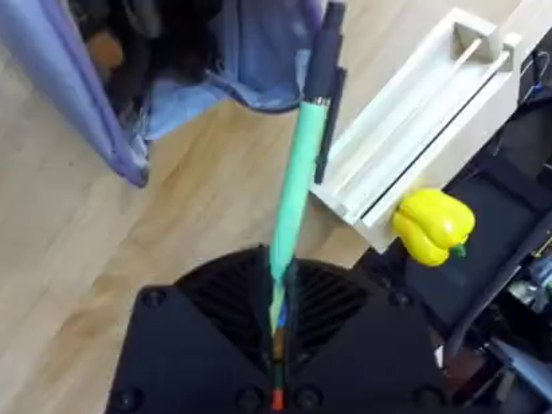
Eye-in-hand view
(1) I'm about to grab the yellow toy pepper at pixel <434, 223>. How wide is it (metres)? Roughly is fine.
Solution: 0.06m
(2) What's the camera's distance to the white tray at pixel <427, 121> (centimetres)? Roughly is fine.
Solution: 41cm
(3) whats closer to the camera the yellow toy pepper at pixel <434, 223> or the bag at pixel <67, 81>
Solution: the bag
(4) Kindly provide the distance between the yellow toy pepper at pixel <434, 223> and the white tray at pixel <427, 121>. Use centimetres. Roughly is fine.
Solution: 9cm
